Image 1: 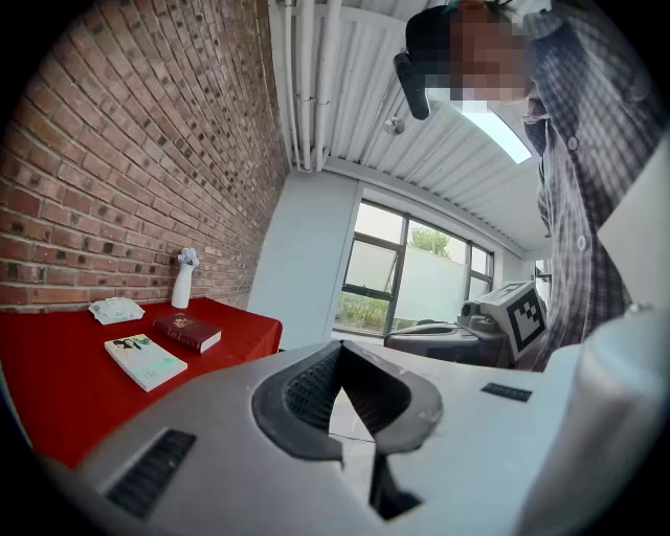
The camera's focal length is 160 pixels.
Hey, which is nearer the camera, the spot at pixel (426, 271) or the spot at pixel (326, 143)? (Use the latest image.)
spot at pixel (326, 143)
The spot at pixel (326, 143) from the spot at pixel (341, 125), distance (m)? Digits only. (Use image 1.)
0.39
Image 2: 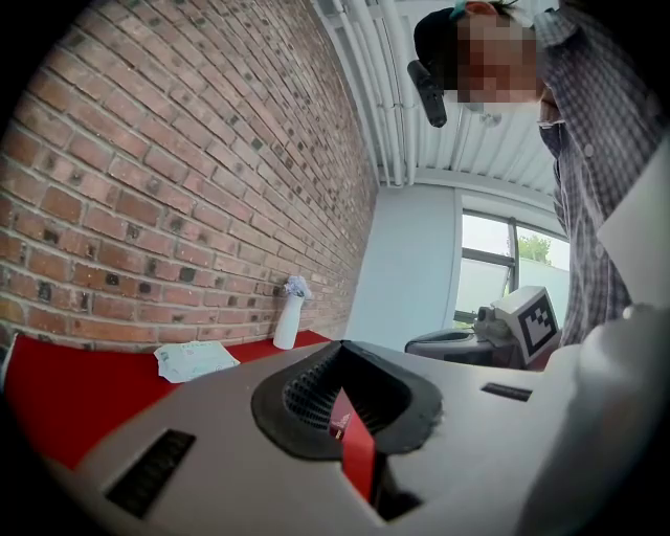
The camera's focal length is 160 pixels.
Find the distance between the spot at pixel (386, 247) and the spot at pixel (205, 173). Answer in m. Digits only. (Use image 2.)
1.84
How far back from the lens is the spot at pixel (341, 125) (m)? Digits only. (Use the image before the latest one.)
1.56
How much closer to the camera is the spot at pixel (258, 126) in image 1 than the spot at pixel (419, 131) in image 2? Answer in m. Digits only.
0.40
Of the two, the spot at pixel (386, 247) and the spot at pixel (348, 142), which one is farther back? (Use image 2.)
spot at pixel (386, 247)
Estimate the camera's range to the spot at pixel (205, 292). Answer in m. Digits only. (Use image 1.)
0.96
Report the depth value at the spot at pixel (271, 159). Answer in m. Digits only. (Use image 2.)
0.50
